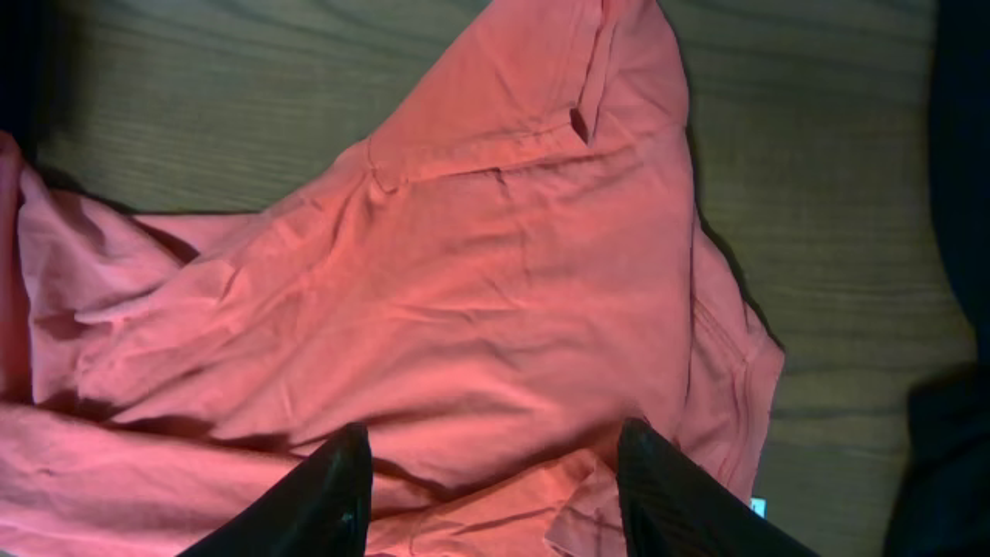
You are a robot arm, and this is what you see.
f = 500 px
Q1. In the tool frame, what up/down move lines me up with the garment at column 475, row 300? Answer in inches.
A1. Down 2.9 inches

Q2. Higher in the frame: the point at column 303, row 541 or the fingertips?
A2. The fingertips

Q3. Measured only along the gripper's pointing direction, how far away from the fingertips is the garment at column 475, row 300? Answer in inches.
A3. Roughly 8.2 inches

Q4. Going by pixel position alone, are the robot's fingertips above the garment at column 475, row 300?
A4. No

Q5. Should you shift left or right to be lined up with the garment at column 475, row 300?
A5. Left

